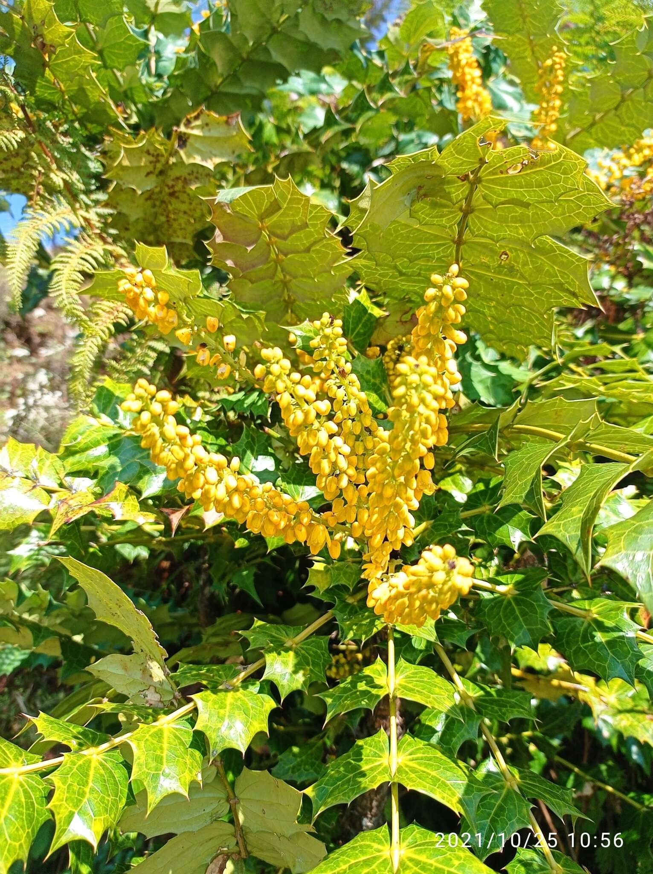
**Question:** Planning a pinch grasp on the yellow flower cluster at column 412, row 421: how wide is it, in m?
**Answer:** 0.025 metres

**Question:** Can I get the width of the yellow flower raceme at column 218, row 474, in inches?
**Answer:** 0.9 inches

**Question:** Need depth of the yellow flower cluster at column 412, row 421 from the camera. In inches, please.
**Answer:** 12.8 inches

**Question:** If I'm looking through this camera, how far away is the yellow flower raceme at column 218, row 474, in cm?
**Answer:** 36.3 centimetres

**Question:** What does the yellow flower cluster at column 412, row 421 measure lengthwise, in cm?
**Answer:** 13.8 centimetres

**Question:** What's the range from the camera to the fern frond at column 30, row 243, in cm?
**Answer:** 52.2 centimetres

